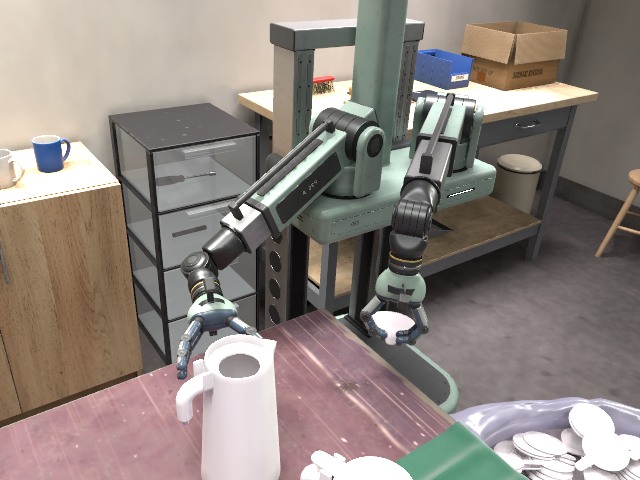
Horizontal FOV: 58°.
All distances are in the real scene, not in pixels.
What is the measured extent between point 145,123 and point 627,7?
275.3 centimetres

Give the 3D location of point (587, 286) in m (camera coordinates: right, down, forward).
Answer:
(1.327, 0.231, 2.880)

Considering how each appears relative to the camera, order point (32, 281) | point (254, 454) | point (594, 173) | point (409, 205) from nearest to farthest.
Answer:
point (254, 454), point (409, 205), point (32, 281), point (594, 173)

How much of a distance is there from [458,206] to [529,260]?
47.8 cm

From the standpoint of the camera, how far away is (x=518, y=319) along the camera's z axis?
2602 mm

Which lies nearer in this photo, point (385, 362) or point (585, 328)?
point (385, 362)

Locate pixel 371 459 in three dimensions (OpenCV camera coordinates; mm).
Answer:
(62, 264, 700)

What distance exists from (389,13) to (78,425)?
1085 mm

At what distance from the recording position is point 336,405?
1.118 m

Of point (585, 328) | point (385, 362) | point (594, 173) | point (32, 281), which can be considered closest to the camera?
point (385, 362)

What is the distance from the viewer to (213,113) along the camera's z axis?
2.125 meters

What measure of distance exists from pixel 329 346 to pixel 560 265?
217.0 cm

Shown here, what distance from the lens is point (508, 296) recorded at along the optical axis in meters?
2.763

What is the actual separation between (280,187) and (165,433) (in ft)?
1.731

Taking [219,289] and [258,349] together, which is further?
[219,289]

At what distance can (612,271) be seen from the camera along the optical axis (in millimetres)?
3023

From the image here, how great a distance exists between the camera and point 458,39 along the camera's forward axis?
2915 mm

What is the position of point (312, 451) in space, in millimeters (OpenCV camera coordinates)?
(-13, 371, 1018)

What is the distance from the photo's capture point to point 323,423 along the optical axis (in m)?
1.076

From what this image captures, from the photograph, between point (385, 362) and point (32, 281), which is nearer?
point (385, 362)

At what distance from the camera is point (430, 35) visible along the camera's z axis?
2.794 m

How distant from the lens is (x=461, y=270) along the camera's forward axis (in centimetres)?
295.2

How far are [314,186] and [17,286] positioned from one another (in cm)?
98.9
